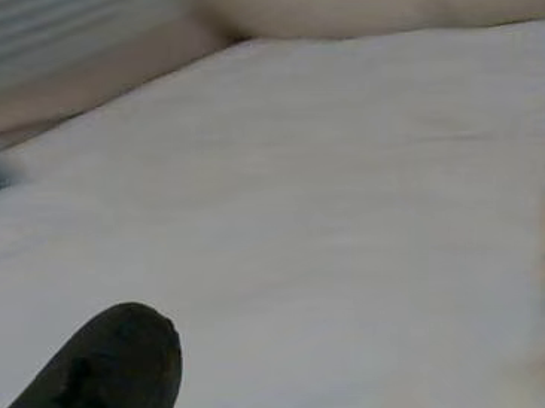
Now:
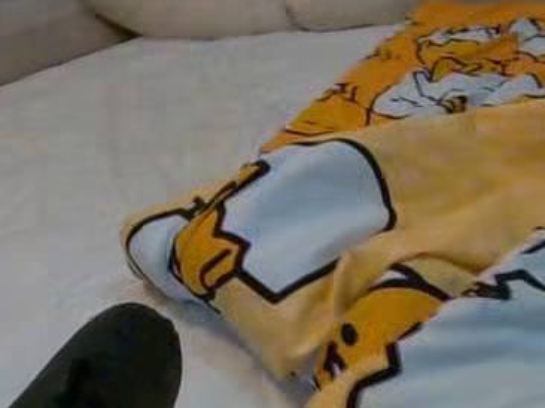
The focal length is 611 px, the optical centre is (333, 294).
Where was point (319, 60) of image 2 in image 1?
[511, 58]
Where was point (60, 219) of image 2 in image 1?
[327, 261]
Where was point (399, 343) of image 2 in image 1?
out of view
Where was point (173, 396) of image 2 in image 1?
on the gripper
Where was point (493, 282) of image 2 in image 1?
out of view
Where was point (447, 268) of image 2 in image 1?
out of view
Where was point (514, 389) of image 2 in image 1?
out of view
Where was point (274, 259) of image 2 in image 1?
out of view
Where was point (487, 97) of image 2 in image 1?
out of view
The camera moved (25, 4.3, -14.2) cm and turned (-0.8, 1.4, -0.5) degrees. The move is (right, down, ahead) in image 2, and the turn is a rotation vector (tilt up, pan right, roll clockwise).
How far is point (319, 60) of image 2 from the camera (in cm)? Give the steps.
Same point in image 1: (511, 58)
Lens distortion: small
Without the rotation = (511, 58) rotated by (0.8, -1.4, 0.5) degrees = (498, 51)
Shift in x = 498 − 319 = 179 px
Pixels from centre = 498 − 333 = 165 px
Depth = (focal length × move right − pixels from centre × move ahead) / shift = (611 × 25 − 165 × (-14.2)) / 179 = (15275 − (-2343)) / 179 = 17618 / 179 = 98.4 cm
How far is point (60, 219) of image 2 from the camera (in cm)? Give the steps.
Same point in image 1: (327, 261)
Lens distortion: small
Without the rotation = (327, 261) rotated by (0.8, -1.4, 0.5) degrees = (312, 252)
Shift in x = 312 − 60 = 252 px
Pixels from centre = 312 − 333 = -21 px
Depth = (focal length × move right − pixels from centre × move ahead) / shift = (611 × 25 − (-21) × (-14.2)) / 252 = (15275 − 298.2) / 252 = 14976.8 / 252 = 59.4 cm
